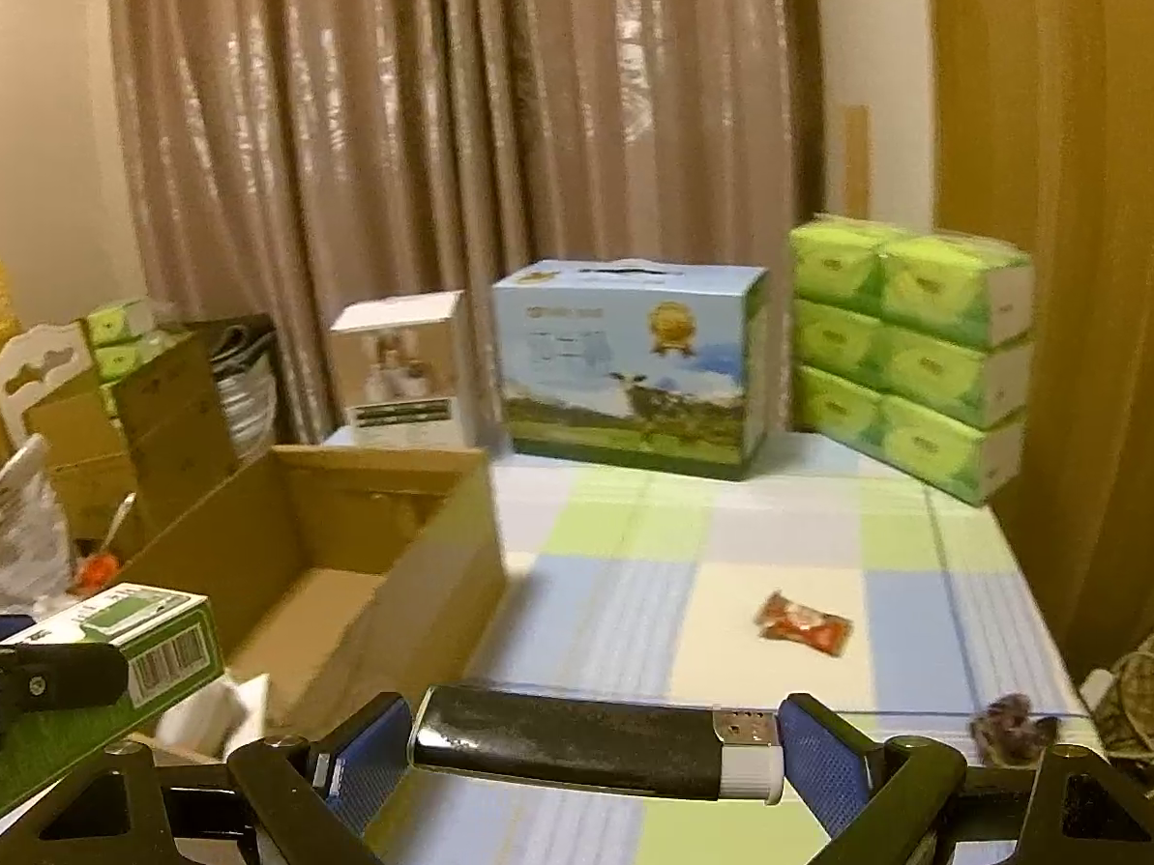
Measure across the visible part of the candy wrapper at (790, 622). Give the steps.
Real span ~ 7.4 cm
Edges: (758, 610), (847, 644)
Span in the image = sqrt((847 - 758)**2 + (644 - 610)**2) = 95 px
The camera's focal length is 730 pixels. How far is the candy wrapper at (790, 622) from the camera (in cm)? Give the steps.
Depth = focal length * real span / span in the image = 730 * 7.4 / 95 = 56.9 cm
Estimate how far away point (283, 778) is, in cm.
8.2
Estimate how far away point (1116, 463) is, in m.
0.776
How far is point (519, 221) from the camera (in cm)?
153.7
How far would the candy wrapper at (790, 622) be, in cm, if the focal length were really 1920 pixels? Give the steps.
Depth = focal length * real span / span in the image = 1920 * 7.4 / 95 = 149.6 cm
